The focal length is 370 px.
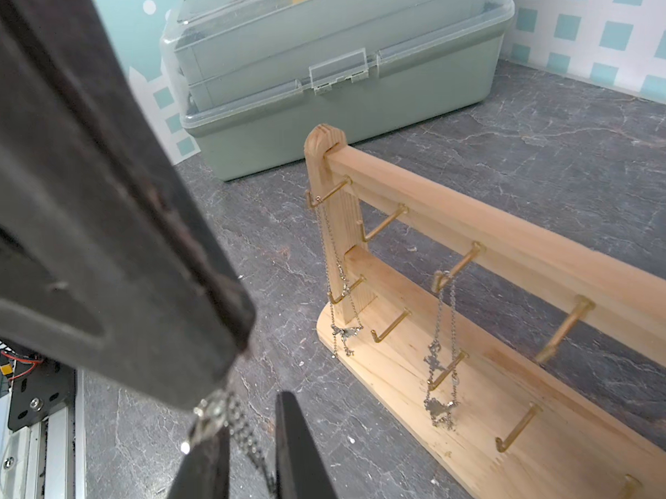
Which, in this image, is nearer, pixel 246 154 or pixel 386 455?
pixel 386 455

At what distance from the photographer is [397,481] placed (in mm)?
290

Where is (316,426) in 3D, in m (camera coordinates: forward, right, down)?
(0.316, -0.017, 0.133)

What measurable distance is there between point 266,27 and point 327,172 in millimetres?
284

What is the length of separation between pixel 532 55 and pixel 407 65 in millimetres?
274

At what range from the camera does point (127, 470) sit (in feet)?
0.989

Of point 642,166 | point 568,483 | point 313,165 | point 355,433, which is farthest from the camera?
point 642,166

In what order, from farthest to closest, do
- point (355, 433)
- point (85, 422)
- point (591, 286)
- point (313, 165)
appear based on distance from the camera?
point (85, 422) > point (355, 433) > point (313, 165) > point (591, 286)

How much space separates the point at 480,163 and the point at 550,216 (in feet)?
0.321

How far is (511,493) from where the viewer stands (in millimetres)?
274

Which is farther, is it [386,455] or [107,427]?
[107,427]

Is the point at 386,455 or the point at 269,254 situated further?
the point at 269,254

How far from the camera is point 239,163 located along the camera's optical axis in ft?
1.702

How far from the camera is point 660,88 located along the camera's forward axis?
0.543 meters

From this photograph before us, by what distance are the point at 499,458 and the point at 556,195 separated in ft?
0.872

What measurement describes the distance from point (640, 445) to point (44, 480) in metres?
0.421

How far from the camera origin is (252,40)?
1.403ft

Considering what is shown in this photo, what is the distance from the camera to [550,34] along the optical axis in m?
0.605

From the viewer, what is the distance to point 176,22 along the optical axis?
41.3cm

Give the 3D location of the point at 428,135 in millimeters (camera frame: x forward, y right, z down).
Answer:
(539, 123, -148)

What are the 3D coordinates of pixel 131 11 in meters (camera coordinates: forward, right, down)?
(0.504, -0.314, -0.350)

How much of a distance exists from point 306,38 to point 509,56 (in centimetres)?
39.0

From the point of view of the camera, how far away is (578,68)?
0.598 m
